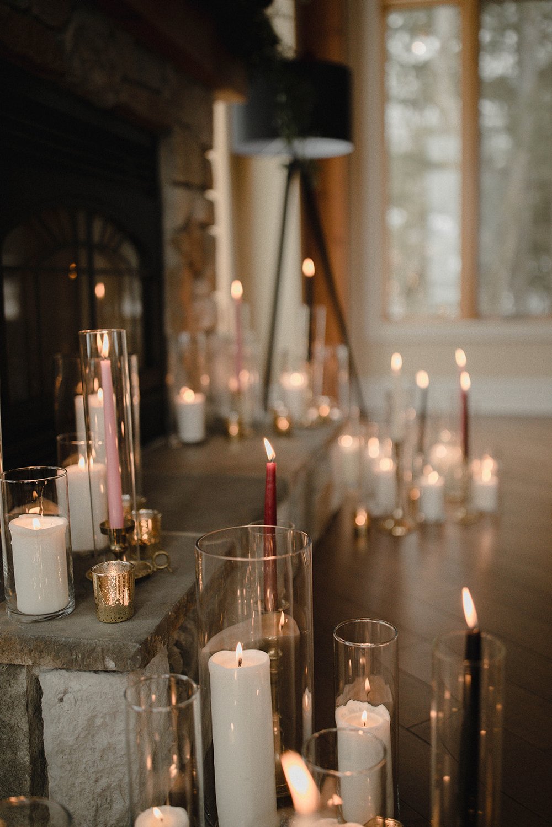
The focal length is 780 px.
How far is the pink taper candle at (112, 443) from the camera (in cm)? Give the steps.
Endpoints: (102, 333), (117, 529)
Real size ≈ 29.3 cm
Size in pixels = √((117 − 102)² + (529 − 333)²) = 197 px
Depth = focal length × real size / size in pixels = 780 × 29.3 / 197 = 116.0 cm
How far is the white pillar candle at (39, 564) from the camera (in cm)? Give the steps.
Endpoints: (35, 514), (38, 615)
Real size ≈ 14.1 cm
Size in pixels = √((38 − 35)² + (615 − 514)²) = 101 px
Depth = focal length × real size / size in pixels = 780 × 14.1 / 101 = 108.9 cm
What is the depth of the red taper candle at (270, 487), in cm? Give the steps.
Endpoints: (270, 443), (270, 525)
Real size ≈ 11.0 cm
Size in pixels = 525 − 443 = 82 px
Depth = focal length × real size / size in pixels = 780 × 11.0 / 82 = 104.6 cm
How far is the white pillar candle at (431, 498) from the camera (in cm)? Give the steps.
Endpoints: (429, 465), (429, 523)
Real size ≈ 18.2 cm
Size in pixels = 523 − 465 = 58 px
Depth = focal length × real size / size in pixels = 780 × 18.2 / 58 = 244.8 cm
